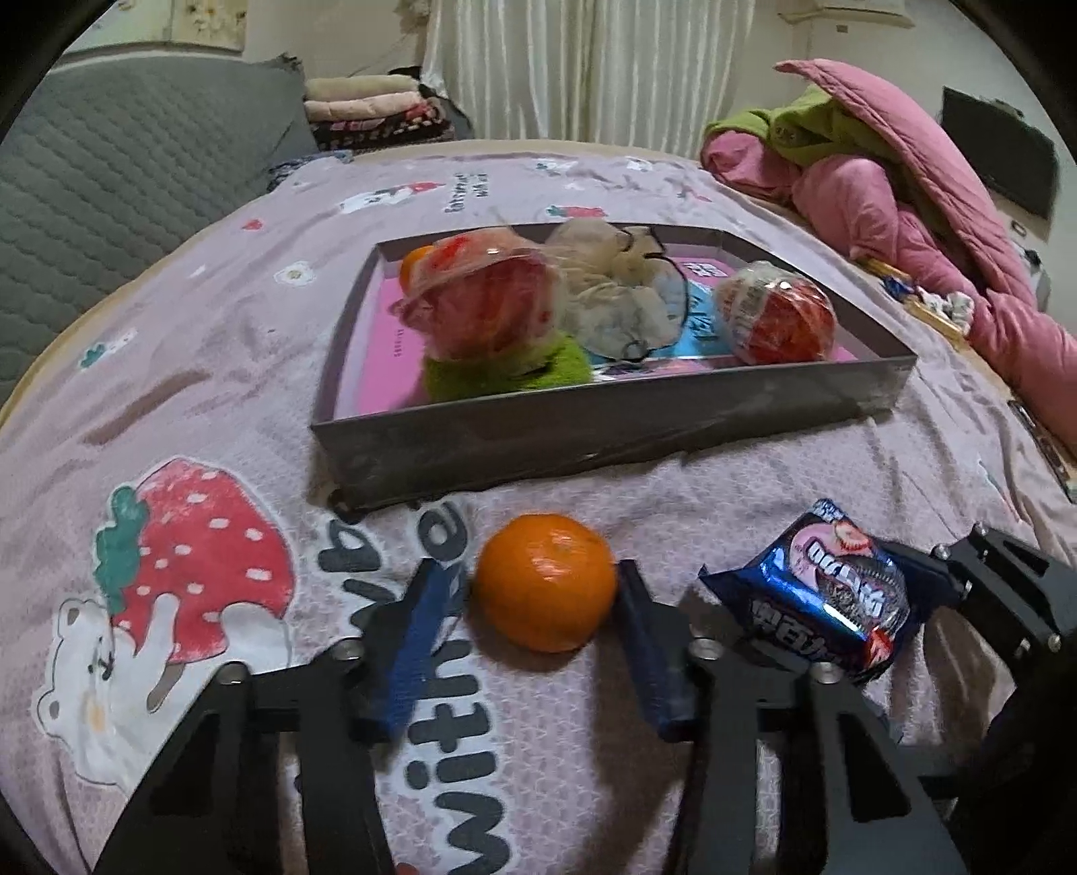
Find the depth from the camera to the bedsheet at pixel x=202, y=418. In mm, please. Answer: 176 mm, roughly.
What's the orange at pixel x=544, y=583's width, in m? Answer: Maybe 0.037 m.
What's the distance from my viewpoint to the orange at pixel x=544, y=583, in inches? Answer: Roughly 3.9 in.
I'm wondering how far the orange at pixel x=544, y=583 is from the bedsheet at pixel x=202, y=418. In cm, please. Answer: Straight line: 20.7 cm.
